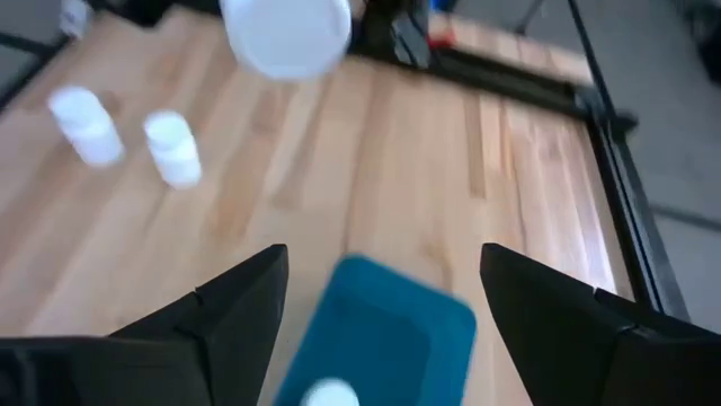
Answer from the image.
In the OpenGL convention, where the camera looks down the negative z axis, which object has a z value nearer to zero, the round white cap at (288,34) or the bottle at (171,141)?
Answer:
the round white cap
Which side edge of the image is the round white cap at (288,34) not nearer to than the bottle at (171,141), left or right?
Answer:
left
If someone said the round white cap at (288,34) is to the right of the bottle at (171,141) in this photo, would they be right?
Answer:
yes
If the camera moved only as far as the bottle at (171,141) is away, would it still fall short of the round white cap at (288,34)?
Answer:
no
